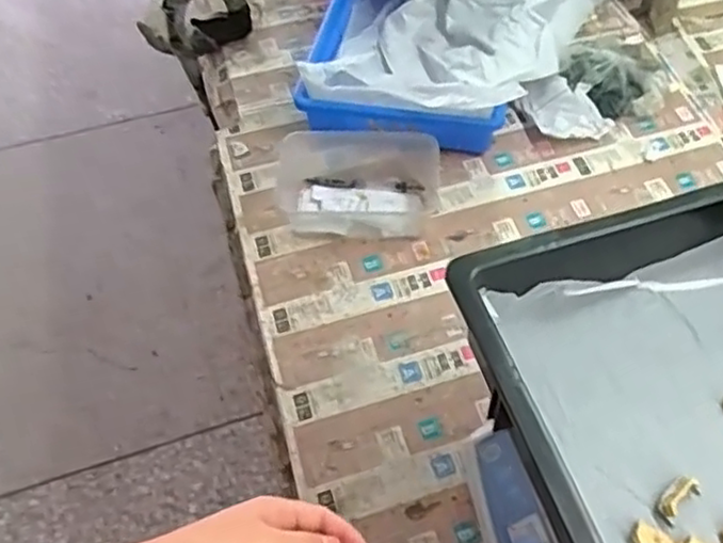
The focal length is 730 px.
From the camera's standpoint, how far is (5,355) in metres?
1.736

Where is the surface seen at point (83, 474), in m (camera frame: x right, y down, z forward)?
(-0.558, 0.407, 1.566)

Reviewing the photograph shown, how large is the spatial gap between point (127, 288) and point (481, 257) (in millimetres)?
1457

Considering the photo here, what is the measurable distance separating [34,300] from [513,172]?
1.366m

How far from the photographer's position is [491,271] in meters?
0.541

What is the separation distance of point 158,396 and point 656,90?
1.212 metres

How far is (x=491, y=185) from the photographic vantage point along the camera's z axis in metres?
0.861

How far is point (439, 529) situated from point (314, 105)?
1.612 feet

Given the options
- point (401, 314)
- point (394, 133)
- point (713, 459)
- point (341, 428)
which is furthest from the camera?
point (394, 133)

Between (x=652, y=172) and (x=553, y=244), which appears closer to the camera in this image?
(x=553, y=244)

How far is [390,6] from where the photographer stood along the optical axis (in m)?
1.033

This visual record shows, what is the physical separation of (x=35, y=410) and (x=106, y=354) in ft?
0.578

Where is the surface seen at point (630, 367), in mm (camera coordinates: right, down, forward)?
(215, 77, 575)

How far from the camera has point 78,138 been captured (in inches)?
85.50

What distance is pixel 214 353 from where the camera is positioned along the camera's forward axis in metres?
1.729

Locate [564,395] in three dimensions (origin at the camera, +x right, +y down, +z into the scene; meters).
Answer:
(0.157, 0.095, 0.560)

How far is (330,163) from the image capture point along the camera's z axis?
883mm

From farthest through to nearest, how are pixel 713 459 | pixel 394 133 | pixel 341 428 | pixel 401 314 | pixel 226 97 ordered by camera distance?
1. pixel 226 97
2. pixel 394 133
3. pixel 401 314
4. pixel 341 428
5. pixel 713 459

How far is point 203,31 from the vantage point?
103.6cm

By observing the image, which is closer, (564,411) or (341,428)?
(564,411)

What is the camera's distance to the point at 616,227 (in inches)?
21.95

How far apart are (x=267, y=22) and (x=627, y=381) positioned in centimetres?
76.5
